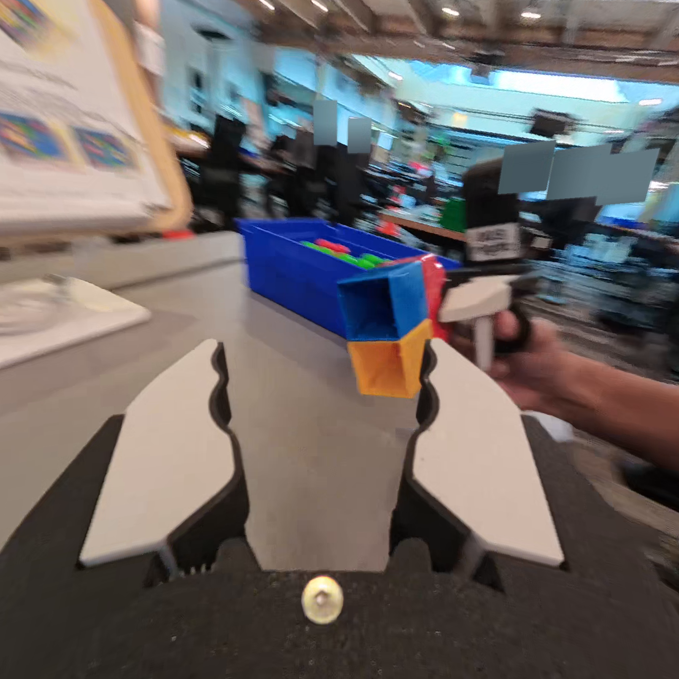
Between the spot at (477, 429) and the spot at (631, 43), the one more in the foreground is the spot at (477, 429).
The spot at (452, 225) is at a depth of 173.0 cm.
The photo places the spot at (495, 448) at a depth of 7.8 cm.
Relative to the camera, the spot at (396, 370) sits at a depth of 17.8 cm.
The depth at the spot at (205, 316) is 45.3 cm.
